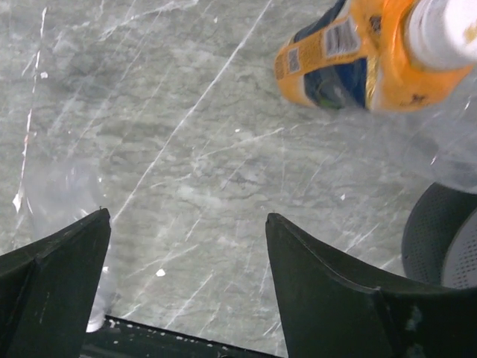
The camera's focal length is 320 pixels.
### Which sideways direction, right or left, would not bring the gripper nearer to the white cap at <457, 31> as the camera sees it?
left

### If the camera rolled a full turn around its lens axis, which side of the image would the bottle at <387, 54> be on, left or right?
right

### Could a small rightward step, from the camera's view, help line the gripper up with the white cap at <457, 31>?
yes

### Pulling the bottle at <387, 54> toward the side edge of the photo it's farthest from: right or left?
left

